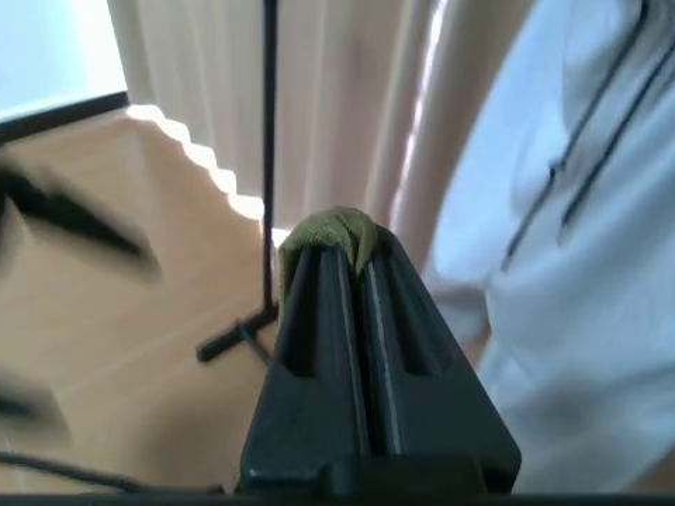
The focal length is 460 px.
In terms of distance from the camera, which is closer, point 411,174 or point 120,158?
point 411,174

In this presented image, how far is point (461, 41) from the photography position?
1.880ft

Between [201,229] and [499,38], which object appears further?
[201,229]

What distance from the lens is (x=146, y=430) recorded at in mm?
901

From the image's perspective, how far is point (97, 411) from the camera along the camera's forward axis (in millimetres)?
926

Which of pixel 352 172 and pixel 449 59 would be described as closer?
pixel 449 59

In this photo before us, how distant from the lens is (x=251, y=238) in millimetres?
1263

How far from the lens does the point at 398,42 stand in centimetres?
61.9

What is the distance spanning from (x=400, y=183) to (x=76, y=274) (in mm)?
892

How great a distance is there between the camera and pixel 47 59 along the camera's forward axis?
5.284 feet

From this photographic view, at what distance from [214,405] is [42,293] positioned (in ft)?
1.855

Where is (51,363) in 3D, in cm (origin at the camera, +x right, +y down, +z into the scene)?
(-64.6, 24.9, 99.5)

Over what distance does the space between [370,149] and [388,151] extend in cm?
4.6

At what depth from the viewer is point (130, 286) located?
113.4 centimetres

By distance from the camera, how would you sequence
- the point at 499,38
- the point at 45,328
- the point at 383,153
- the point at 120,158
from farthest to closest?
the point at 120,158, the point at 45,328, the point at 383,153, the point at 499,38

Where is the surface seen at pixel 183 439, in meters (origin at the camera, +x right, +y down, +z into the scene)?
(-0.307, 0.370, 0.892)

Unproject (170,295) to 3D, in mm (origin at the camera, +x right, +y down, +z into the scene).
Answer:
(-414, 106, 1115)

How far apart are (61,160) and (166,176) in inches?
15.30

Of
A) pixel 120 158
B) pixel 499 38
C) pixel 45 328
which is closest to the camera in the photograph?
pixel 499 38

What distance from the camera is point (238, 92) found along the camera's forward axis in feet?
3.159

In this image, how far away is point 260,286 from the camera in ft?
3.767

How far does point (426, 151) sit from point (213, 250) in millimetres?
718

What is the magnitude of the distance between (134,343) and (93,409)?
162mm
